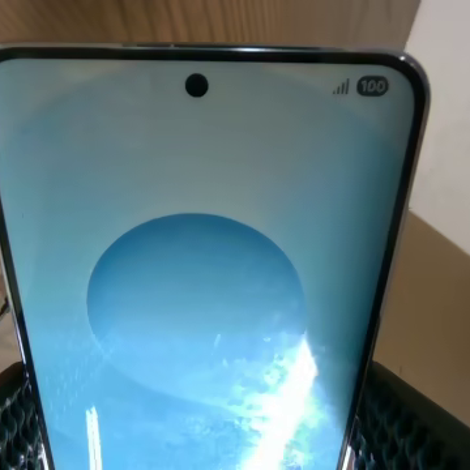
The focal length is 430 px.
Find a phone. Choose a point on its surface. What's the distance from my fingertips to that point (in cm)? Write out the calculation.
Where the fingertips would meet: at (198, 385), depth ≈ 9.5 cm
Phone: at (197, 167), depth ≈ 7.2 cm
Forward = object depth - fingertip depth = 7.2 - 9.5 = -2.3 cm
Right of the fingertips ≈ 0.0 cm
Down from the fingertips ≈ -4.5 cm
Distance = sqrt(forward^2 + right^2 + down^2) = sqrt((-2.3)^2 + 0.0^2 + (-4.5)^2) = 5.1 cm
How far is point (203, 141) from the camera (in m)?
0.070
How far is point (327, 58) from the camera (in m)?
0.065
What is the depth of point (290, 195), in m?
0.073
